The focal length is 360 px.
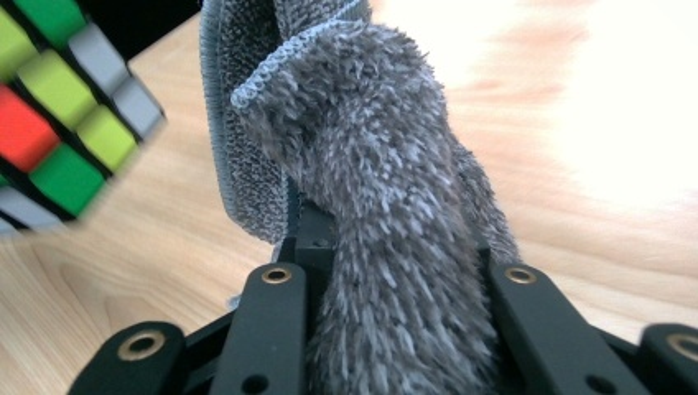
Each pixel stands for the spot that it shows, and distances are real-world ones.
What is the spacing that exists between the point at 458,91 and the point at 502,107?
0.112 ft

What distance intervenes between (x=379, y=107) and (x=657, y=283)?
128mm

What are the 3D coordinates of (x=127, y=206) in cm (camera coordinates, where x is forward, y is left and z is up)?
(25.5, 15.8, -0.7)

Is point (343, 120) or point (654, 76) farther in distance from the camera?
point (654, 76)

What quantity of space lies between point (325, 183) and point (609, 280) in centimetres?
12.2

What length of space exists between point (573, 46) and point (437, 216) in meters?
0.23

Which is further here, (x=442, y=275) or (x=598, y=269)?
(x=598, y=269)

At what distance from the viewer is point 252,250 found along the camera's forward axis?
19.4cm

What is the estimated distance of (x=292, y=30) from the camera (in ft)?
0.31

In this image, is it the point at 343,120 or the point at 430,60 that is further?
the point at 430,60

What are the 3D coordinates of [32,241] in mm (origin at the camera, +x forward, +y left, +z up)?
(260, 231, -32)

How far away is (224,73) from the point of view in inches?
4.46

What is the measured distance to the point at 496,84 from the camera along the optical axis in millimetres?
231

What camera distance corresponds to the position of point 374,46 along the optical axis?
84 mm

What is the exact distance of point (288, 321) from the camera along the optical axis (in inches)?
2.39

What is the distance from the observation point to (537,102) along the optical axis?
0.21 m

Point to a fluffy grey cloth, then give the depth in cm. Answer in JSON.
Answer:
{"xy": [387, 204], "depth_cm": 7.1}

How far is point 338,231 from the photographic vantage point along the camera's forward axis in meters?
0.08
